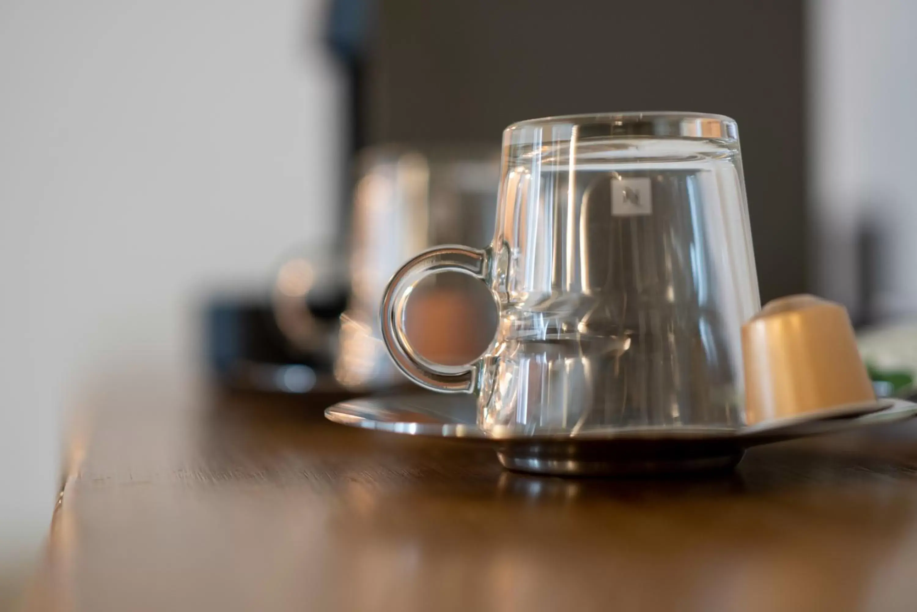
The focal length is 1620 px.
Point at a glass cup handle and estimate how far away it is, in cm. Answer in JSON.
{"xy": [398, 313], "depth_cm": 41.5}
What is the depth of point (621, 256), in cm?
39.4
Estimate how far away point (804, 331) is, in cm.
38.6
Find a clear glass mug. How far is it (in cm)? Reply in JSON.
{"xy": [603, 278], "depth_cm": 39.3}
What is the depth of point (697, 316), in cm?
39.5
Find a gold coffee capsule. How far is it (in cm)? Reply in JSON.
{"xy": [801, 360], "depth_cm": 38.4}
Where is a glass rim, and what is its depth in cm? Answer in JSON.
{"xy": [643, 125], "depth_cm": 38.8}
